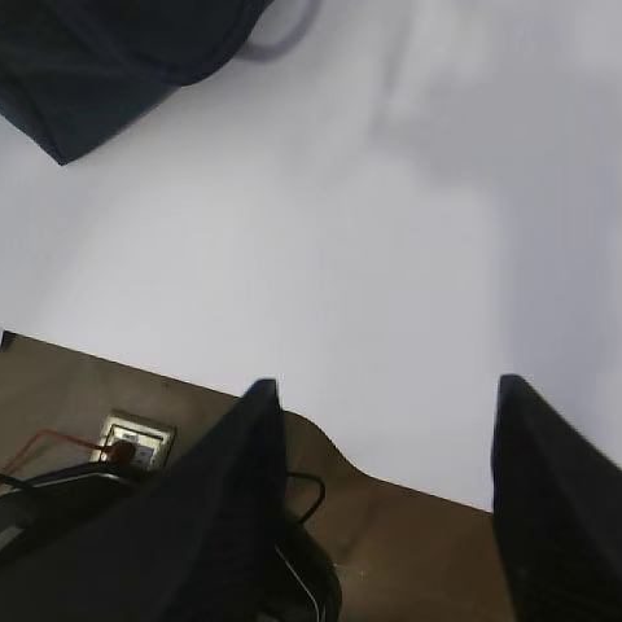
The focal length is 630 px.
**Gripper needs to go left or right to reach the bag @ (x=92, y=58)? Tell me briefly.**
Relative to my fingers, the bag @ (x=92, y=58) is on my left.

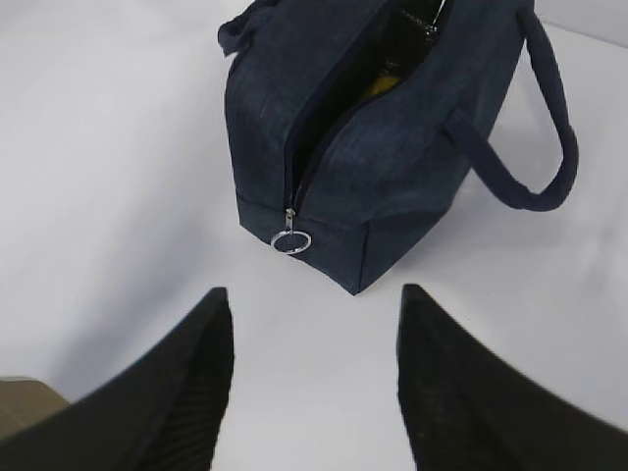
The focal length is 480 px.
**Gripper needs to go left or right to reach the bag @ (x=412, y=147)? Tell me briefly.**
Relative to my fingers, the bag @ (x=412, y=147) is on my right.

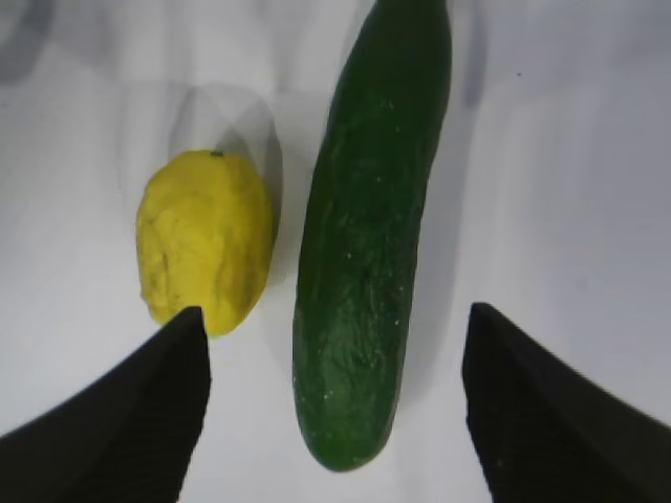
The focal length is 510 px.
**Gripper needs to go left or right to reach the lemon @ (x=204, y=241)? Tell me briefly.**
Relative to my fingers, the lemon @ (x=204, y=241) is on my left.

